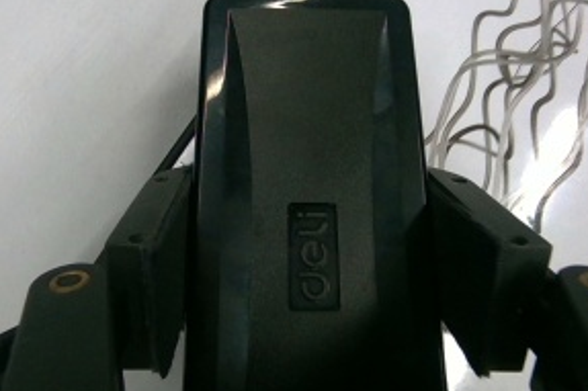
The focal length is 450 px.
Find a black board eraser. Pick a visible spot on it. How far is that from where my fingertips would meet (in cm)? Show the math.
Where the fingertips would meet: pixel (306, 197), depth ~ 11.2 cm
Black board eraser: pixel (308, 211), depth ~ 7.9 cm
Ahead = object depth - fingertip depth = 7.9 - 11.2 = -3.3 cm
Right of the fingertips ~ -0.3 cm
Down from the fingertips ~ 0.1 cm
Straight-line distance = sqrt(ahead**2 + right**2 + down**2) = sqrt((-3.3)**2 + (-0.3)**2 + 0.1**2) = 3.3 cm
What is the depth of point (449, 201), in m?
0.076
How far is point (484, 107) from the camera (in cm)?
13.3
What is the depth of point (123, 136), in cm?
13.4
